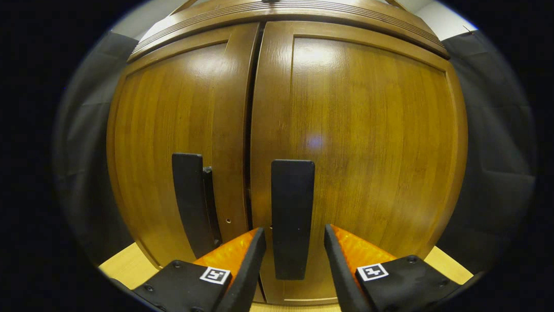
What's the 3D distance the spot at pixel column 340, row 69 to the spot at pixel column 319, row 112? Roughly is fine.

approx. 6 centimeters

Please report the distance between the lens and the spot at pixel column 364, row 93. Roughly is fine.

approx. 14 centimeters

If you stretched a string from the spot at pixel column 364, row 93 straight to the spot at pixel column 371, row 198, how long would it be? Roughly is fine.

approx. 13 centimeters

